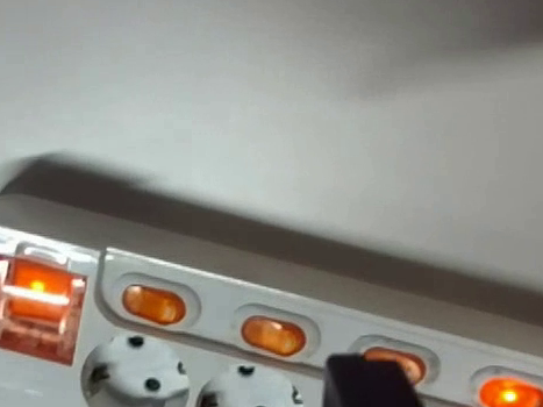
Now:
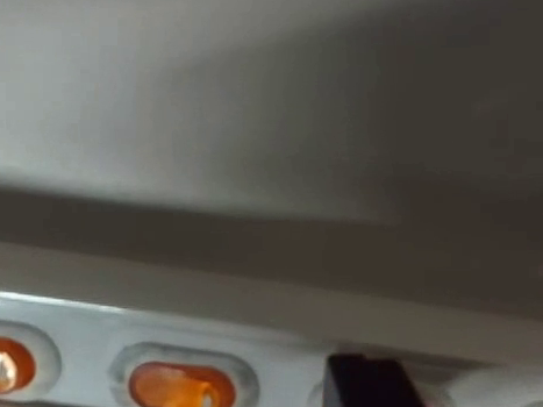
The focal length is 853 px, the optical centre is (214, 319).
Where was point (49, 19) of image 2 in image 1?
[332, 126]
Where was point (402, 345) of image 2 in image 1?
[532, 353]
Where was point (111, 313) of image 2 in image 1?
[357, 315]
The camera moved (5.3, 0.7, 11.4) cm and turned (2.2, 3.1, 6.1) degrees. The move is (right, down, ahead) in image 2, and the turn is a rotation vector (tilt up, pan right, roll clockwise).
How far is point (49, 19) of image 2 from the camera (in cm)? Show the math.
Match in image 1: (332, 126)
Lens distortion: small
Corrected for the turn = (332, 126) rotated by (-2.2, -3.1, -6.1) degrees = (265, 152)
Disparity in x = 265 − 49 = 216 px
Pixels from centre = 265 − 214 = 51 px
Depth = (focal length × move right − pixels from centre × move ahead) ÷ disparity = (853 × 5.3 − 51 × 11.4) ÷ 216 = (4520.9 − 581.4) ÷ 216 = 3939.5 ÷ 216 = 18.2 cm
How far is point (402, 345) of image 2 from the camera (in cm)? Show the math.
Match in image 1: (532, 353)
Lens distortion: small
Corrected for the turn = (532, 353) rotated by (-2.2, -3.1, -6.1) degrees = (484, 354)
Disparity in x = 484 − 402 = 82 px
Pixels from centre = 484 − 214 = 270 px
Depth = (focal length × move right − pixels from centre × move ahead) ÷ disparity = (853 × 5.3 − 270 × 11.4) ÷ 82 = (4520.9 − 3078) ÷ 82 = 1442.9 ÷ 82 = 17.6 cm
